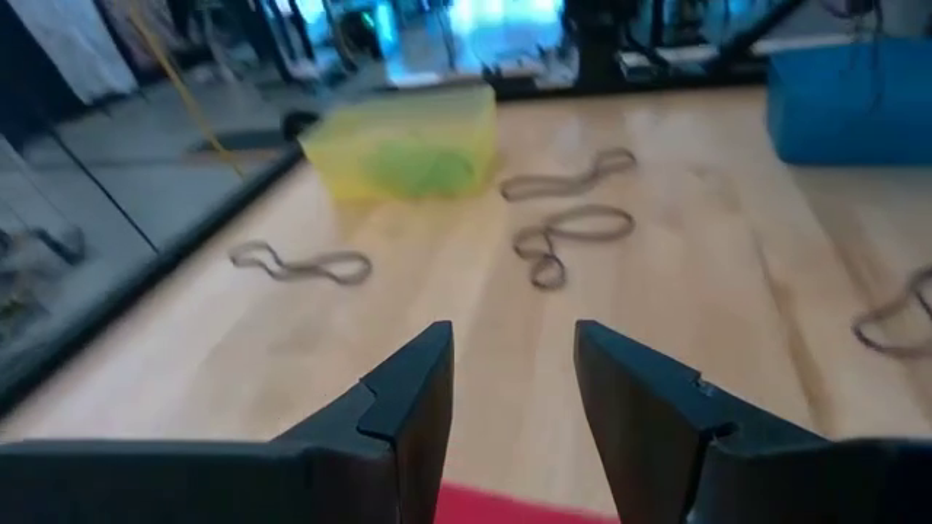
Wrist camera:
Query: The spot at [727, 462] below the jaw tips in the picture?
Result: yes
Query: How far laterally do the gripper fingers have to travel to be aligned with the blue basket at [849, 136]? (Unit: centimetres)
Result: 29.4 cm to the right
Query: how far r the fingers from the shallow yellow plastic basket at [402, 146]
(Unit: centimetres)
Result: 37.0 cm
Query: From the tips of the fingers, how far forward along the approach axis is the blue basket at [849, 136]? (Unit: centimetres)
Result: 29.4 cm
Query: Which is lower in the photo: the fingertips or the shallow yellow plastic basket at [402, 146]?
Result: the fingertips
